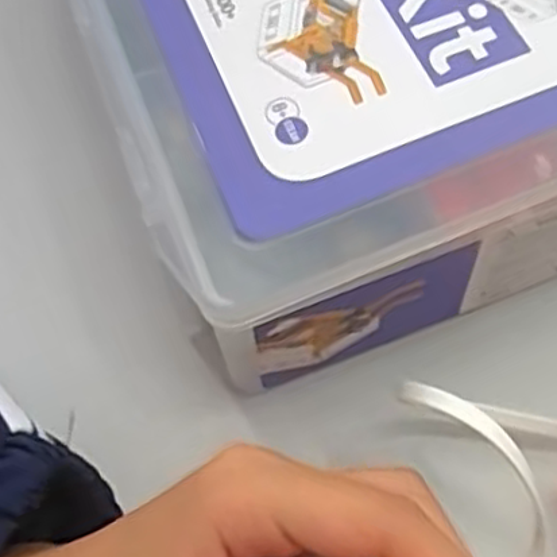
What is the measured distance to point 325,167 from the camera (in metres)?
0.27

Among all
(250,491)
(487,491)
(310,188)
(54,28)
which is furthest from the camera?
(54,28)

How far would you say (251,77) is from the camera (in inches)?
11.18

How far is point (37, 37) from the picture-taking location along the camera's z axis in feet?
1.44

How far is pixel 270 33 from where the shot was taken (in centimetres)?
29.1

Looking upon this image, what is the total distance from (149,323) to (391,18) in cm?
26.8

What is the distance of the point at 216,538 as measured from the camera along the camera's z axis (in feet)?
0.74

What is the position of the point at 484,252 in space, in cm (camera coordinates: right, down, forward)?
(7.1, -0.9, 28.7)

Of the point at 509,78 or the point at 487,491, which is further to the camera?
the point at 487,491

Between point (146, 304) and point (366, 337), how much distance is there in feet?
0.73

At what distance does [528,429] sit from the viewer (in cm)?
30.6

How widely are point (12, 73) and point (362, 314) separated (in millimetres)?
256

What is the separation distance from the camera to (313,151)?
27.2 cm

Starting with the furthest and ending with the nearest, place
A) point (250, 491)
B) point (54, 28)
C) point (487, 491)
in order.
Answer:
point (54, 28) → point (487, 491) → point (250, 491)

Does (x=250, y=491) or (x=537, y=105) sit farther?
(x=537, y=105)

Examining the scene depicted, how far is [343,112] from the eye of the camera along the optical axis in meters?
0.28

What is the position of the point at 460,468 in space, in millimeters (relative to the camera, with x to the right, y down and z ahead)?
(67, 68, 314)

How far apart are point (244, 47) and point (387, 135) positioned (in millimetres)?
61

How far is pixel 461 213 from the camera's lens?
0.26m

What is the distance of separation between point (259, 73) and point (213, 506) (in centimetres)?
14.1

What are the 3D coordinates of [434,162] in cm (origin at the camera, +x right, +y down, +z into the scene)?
(5.0, -3.7, 26.6)

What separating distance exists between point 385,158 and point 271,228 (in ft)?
0.14
